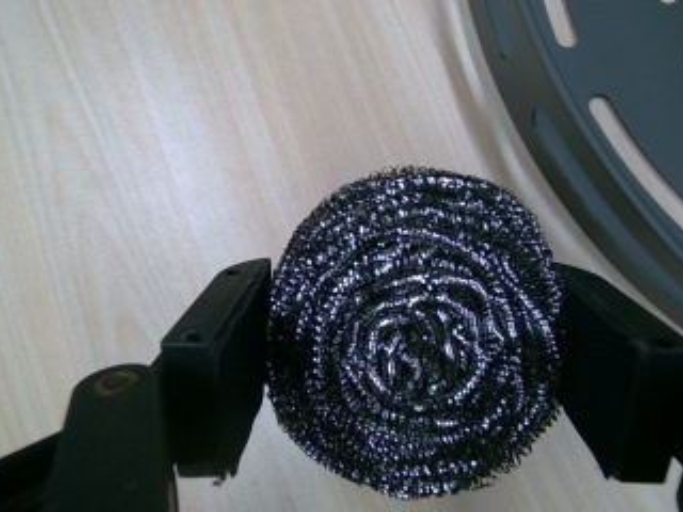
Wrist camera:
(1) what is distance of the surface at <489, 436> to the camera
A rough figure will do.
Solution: I'd say 0.07 metres.
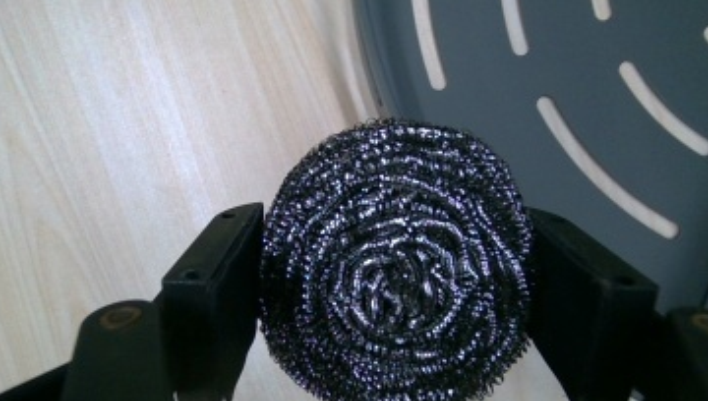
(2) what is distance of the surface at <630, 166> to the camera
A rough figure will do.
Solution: I'd say 0.20 metres.
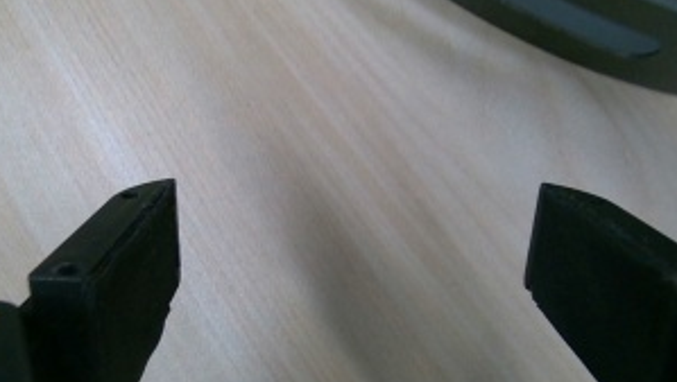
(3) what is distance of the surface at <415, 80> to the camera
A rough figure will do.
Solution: I'd say 0.14 metres.
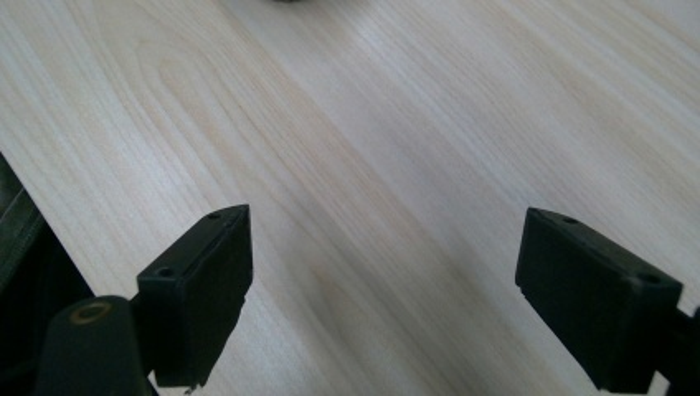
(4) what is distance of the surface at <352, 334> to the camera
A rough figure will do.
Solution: I'd say 0.12 metres.
